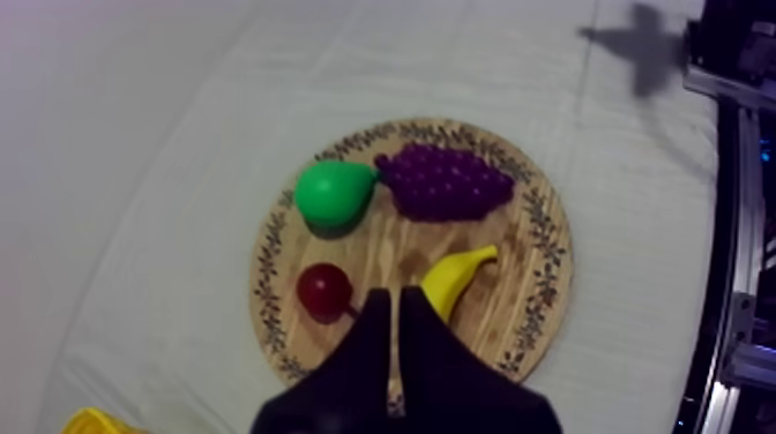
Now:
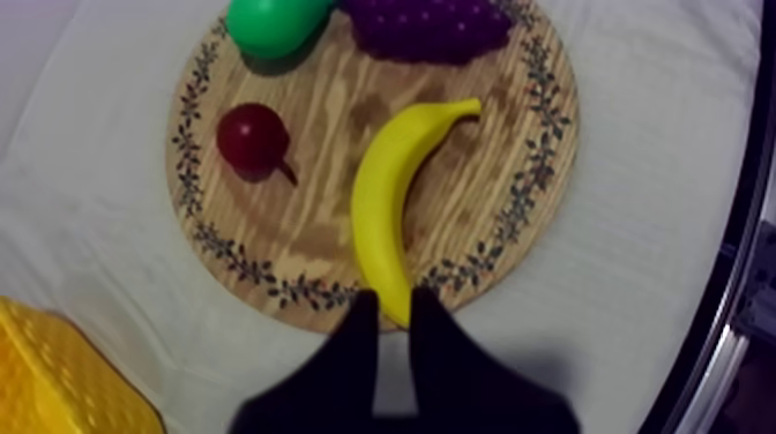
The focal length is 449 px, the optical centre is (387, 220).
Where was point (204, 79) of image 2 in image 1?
[277, 242]
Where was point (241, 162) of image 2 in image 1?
[318, 309]
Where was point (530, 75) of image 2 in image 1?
[532, 220]
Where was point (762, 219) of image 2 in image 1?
[735, 290]
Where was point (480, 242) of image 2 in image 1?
[507, 352]
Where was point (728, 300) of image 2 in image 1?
[716, 363]
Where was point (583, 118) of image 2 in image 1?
[576, 246]
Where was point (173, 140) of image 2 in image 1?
[255, 292]
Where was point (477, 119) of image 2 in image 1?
[495, 260]
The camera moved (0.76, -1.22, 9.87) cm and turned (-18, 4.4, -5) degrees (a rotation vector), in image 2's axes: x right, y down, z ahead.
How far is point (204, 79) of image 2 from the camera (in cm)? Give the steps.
Same point in image 1: (277, 242)
Lens distortion: too large to triangulate
Estimated depth ≈ 35.2 cm
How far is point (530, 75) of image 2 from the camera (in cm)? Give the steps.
Same point in image 1: (532, 220)
Lens distortion: too large to triangulate
Estimated depth ≈ 30.1 cm
